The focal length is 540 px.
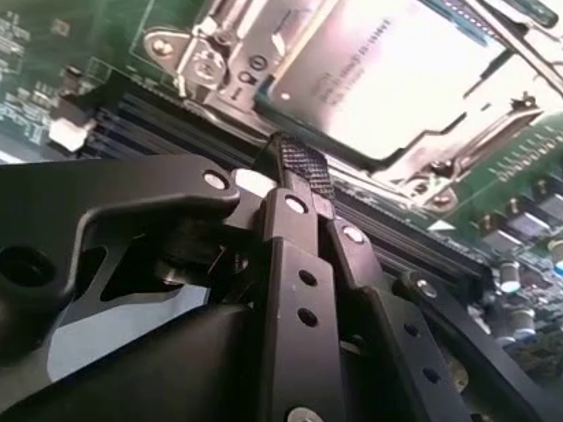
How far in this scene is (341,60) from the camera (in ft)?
0.413

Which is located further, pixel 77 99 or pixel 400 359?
pixel 77 99

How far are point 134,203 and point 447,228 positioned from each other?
11.6cm

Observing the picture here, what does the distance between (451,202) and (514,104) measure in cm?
4.3

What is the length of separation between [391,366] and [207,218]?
1.78 inches

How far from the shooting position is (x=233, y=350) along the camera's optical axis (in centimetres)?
8.0

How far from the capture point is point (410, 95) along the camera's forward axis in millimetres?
131

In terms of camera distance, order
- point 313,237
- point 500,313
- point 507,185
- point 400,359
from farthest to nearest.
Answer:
1. point 500,313
2. point 507,185
3. point 313,237
4. point 400,359

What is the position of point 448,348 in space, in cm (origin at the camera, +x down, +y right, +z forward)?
(2.8, 3.3, 11.0)

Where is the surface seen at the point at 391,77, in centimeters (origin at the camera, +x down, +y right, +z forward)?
(-3.2, 2.6, 12.8)

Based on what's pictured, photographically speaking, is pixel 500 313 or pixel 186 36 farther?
pixel 500 313

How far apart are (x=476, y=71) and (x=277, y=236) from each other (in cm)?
6.2

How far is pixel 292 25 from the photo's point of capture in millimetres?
121

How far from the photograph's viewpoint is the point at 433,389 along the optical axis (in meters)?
0.080

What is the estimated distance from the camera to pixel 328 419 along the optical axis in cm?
6.7

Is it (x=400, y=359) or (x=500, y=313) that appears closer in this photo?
(x=400, y=359)

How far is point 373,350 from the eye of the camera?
90 mm

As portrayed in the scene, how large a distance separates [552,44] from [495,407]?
7.8 cm

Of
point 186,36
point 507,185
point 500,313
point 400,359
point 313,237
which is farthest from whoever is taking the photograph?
point 500,313

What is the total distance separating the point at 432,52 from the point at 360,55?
1.6cm

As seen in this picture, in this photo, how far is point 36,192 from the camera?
0.082 meters

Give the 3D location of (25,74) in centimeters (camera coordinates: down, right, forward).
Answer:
(-4.0, -7.4, 15.4)

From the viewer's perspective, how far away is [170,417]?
0.213 feet
